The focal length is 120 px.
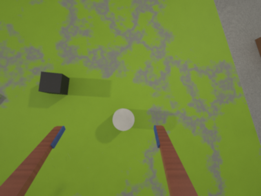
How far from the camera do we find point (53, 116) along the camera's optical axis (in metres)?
0.213

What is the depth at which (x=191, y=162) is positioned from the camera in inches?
9.32

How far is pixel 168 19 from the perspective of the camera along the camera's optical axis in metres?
0.254

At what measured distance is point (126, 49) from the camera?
23.8 centimetres

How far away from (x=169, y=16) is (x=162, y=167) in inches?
12.02

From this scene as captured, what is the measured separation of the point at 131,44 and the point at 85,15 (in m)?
0.104

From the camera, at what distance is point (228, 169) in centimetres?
24.5

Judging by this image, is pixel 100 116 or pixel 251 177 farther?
pixel 251 177

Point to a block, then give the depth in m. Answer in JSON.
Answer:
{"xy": [53, 83], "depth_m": 0.188}

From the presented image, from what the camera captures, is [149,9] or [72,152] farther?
[149,9]

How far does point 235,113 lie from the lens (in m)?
0.257

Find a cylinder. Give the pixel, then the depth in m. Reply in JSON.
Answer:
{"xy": [123, 119], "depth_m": 0.194}

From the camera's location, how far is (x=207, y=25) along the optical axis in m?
0.265

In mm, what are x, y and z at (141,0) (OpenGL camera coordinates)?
(22, 203, -250)

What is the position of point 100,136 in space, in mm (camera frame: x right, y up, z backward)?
(-55, -69, -220)

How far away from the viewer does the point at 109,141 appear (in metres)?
0.221

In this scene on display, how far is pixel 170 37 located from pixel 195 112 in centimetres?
16.3

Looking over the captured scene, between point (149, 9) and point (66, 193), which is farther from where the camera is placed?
point (149, 9)

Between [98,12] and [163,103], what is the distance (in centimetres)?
21.9
